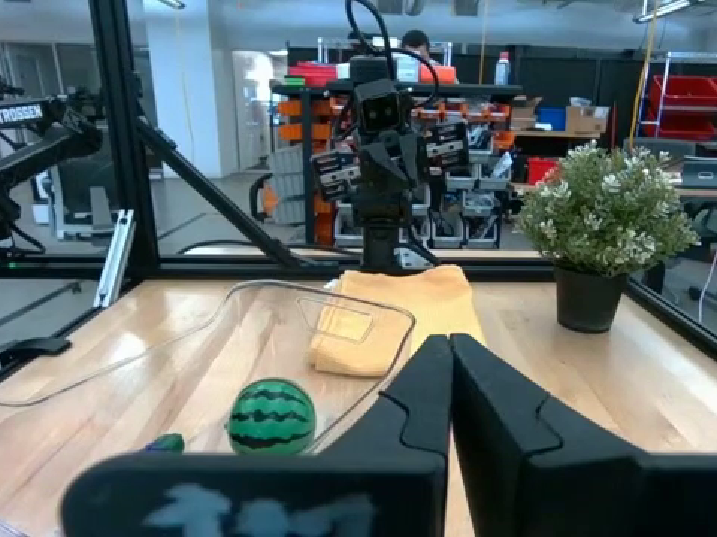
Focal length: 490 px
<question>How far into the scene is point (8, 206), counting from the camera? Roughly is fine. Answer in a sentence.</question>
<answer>Looking through the camera, point (8, 206) is about 0.8 m away.</answer>
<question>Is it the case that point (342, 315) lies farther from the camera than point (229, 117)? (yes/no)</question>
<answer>No.</answer>
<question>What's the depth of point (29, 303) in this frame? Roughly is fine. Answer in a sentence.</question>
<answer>The depth at point (29, 303) is 2.8 m.</answer>
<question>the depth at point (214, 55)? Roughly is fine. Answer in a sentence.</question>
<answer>Along the camera's viewing axis, point (214, 55) is 4.6 m out.</answer>
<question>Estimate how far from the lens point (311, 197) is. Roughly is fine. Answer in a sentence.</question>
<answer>The camera sees point (311, 197) at a depth of 2.6 m.</answer>
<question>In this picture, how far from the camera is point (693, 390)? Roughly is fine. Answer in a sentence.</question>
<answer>From the viewpoint of this photo, point (693, 390) is 0.4 m away.</answer>
